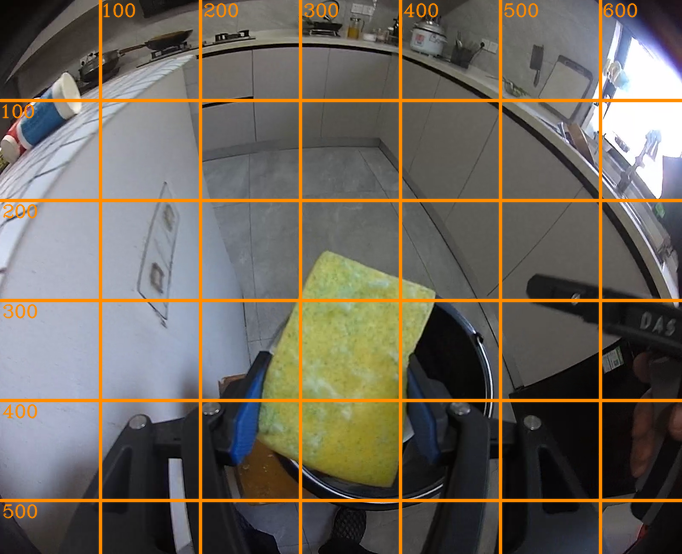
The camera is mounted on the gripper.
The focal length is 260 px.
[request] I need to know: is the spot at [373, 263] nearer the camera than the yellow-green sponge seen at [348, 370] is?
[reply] no
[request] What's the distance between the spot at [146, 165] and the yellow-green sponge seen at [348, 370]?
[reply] roughly 0.298 meters
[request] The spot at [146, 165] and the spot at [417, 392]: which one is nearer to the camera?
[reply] the spot at [417, 392]
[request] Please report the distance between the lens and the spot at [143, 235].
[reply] roughly 0.229 meters
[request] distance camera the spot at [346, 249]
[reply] roughly 1.180 meters
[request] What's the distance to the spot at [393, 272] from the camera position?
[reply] roughly 1.142 meters
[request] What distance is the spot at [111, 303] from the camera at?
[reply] roughly 0.152 meters
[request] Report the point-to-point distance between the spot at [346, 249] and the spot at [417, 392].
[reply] roughly 1.115 meters
